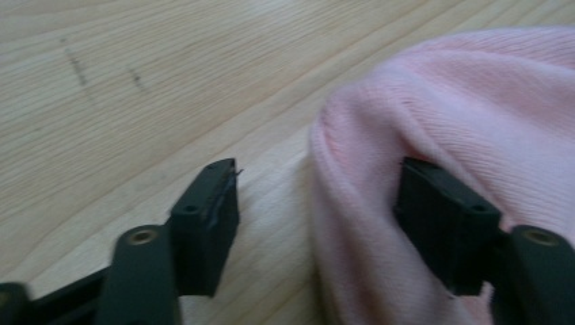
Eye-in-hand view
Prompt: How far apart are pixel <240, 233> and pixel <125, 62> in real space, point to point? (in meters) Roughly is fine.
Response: About 0.10 meters

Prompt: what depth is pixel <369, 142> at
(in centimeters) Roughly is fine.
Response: About 11 centimeters

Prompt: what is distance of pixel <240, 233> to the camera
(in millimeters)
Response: About 117 millimeters

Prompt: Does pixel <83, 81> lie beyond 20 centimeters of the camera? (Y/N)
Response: N

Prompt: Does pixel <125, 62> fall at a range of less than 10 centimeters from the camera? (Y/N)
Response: N

